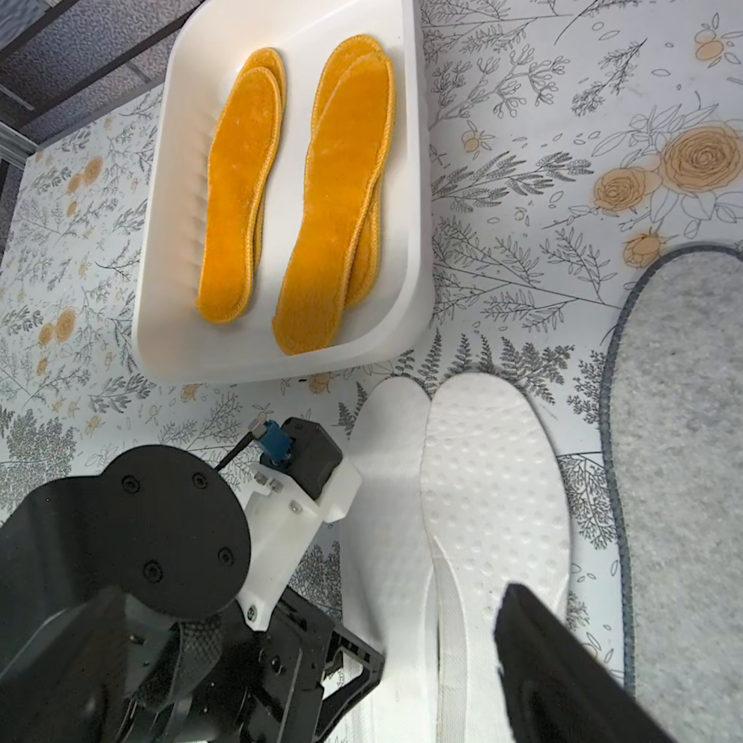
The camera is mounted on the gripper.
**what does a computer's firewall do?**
it filters network traffic and blocks connections that aren't allowed.

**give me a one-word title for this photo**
insoles

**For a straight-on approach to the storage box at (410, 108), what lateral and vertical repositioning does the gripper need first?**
Aiming the tool tip at the storage box at (410, 108) without moving forward requires 0.061 m right and 0.063 m up.

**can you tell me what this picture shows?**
a black and white robot arm is over a floral-patterned surface with white insoles, a big grey felt piece and a white plastic bin holding orange insoles.

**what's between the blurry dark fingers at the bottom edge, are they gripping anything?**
nothing gripped

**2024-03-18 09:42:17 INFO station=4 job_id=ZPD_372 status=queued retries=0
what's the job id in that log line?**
ZPD_372

